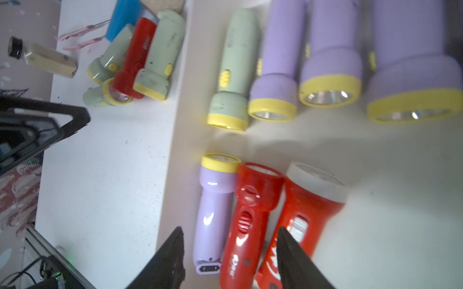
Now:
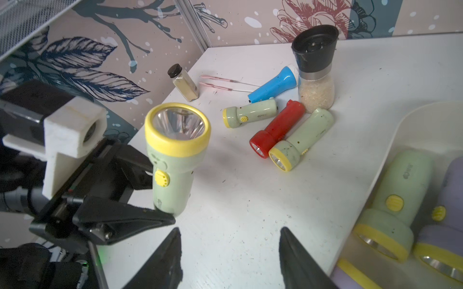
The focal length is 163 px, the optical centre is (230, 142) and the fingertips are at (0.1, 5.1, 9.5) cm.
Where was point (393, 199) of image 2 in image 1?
[223, 75]
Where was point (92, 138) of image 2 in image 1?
out of view
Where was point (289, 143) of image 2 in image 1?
[144, 69]
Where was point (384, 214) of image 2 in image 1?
[219, 94]
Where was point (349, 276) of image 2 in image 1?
[204, 166]
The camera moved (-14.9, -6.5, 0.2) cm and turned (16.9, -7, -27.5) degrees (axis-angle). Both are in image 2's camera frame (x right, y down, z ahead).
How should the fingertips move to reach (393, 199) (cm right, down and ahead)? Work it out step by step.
In image 1: (223, 75)
Lens distortion: small
Corrected for the turn = (223, 75) rotated by (-16.9, 7, 27.5) degrees = (261, 133)
Shift in x = 261 - 393 = -132 px
Pixels from centre = 261 - 230 = 31 px
Depth = (focal length * move right - pixels from centre * move ahead) / shift = (163 * (-14.9) - 31 * 0.2) / (-132) = (-2428.7 - 6.2) / (-132) = -2434.9 / (-132) = 18.4 cm
Right of the camera: about 18.6 cm
Down from the camera: about 6.1 cm
From the fingertips = (right, down, depth) - fingertips = (18.6, 6.1, 18.4) - (0.1, 5.1, 9.5) = (18.5, 1.0, 8.9) cm
Between the fingers? no
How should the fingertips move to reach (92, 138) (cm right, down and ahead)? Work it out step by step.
In image 1: out of view, so can't triangulate
Depth: about 12.2 cm
Right of the camera = (x - centre x) * depth / focal length = (92 - 230) * 12.2 / 163 = -10.3 cm
Down from the camera = (y - centre y) * depth / focal length = (138 - 142) * 12.2 / 163 = -0.3 cm
From the fingertips = (right, down, depth) - fingertips = (-10.3, -0.3, 12.2) - (0.1, 5.1, 9.5) = (-10.4, -5.4, 2.7) cm
Between the fingers? no
